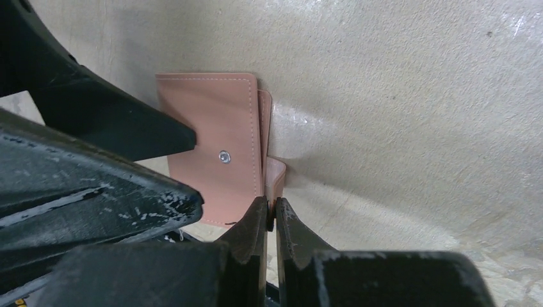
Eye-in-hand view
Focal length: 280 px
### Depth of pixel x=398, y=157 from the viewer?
About 14.3 centimeters

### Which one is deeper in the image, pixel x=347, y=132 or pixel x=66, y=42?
Pixel x=66, y=42

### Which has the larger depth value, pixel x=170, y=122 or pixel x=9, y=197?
Pixel x=170, y=122

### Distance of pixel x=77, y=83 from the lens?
About 15.0 centimeters

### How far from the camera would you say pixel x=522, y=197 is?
About 12.5 centimeters

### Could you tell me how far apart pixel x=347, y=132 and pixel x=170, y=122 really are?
About 10.7 centimeters

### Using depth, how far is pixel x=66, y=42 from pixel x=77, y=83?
About 10.6 centimeters

